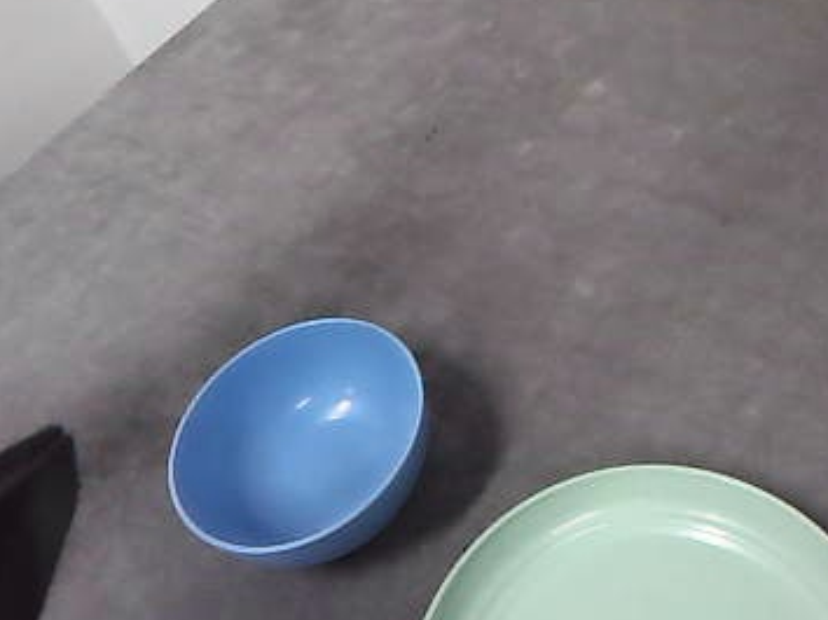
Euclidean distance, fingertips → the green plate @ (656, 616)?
roughly 37.5 centimeters

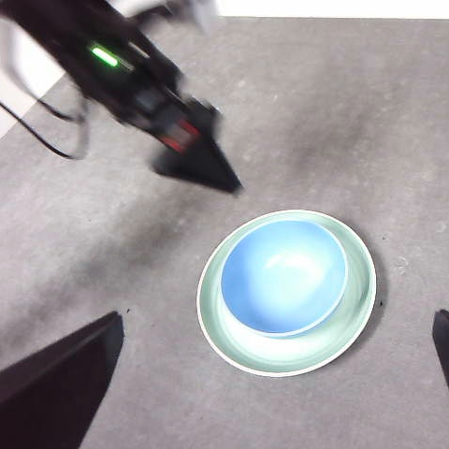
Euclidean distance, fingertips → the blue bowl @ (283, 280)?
roughly 36.8 centimeters

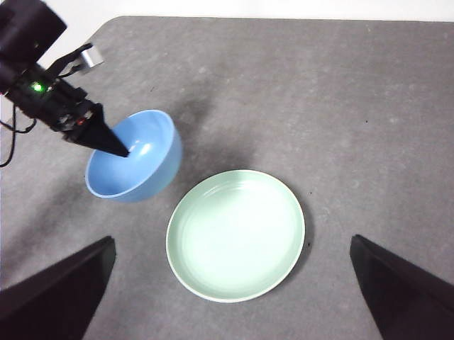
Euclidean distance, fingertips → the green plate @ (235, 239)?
roughly 34.5 centimeters

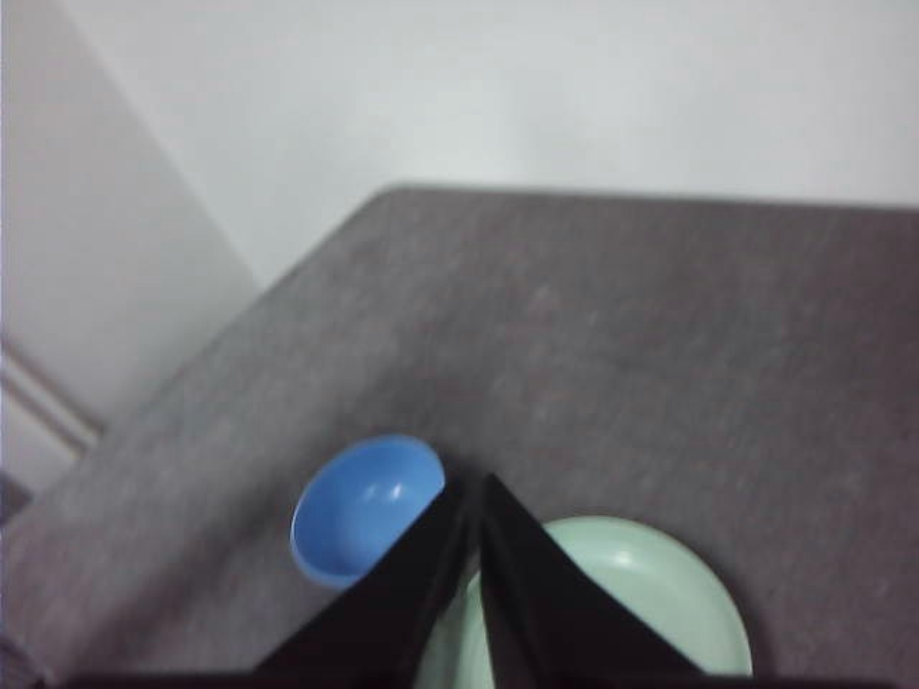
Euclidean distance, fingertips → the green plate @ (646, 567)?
roughly 39.1 centimeters

